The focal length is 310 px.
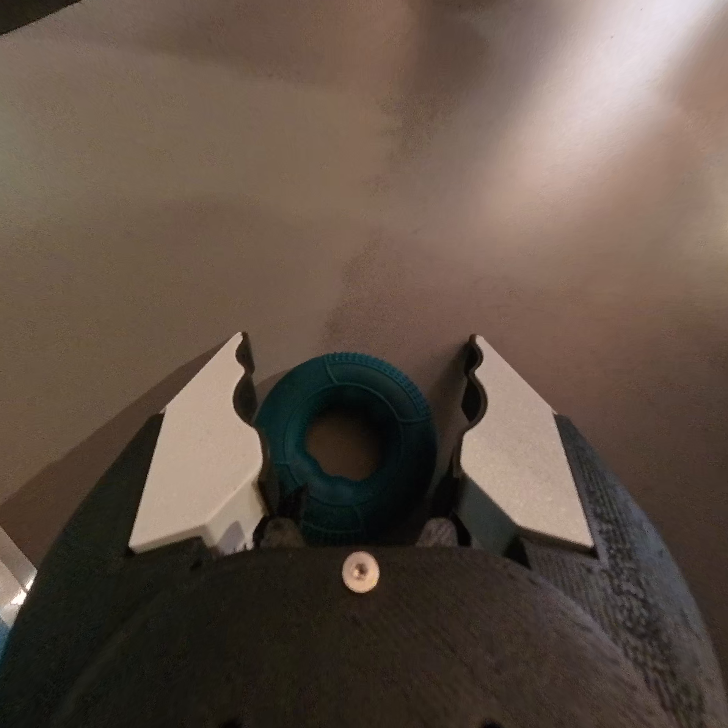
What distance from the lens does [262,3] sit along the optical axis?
0.665 feet

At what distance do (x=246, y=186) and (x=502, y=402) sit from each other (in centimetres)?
17.2

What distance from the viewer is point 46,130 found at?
17.6 centimetres

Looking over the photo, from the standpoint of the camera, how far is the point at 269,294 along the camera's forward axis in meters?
0.15

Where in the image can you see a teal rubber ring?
(346, 445)

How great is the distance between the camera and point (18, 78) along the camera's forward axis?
184 millimetres

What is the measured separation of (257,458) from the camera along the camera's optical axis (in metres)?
0.07

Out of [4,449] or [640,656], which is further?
[4,449]

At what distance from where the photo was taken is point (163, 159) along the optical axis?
17.3 centimetres

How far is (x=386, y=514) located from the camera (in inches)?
4.34

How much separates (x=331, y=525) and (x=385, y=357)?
2.96 inches

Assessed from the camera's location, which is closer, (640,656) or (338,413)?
(640,656)

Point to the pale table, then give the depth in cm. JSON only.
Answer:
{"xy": [354, 196], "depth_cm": 16.9}

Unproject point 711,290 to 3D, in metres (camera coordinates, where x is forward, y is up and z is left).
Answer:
(0.159, 0.038, -0.181)

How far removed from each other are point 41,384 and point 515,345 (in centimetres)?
22.5

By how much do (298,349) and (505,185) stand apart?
0.15m

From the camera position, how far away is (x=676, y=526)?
0.13 meters

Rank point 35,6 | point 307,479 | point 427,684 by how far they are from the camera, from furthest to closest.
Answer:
point 35,6
point 307,479
point 427,684

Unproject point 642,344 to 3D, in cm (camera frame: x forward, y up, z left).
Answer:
(15.1, 1.0, -13.8)
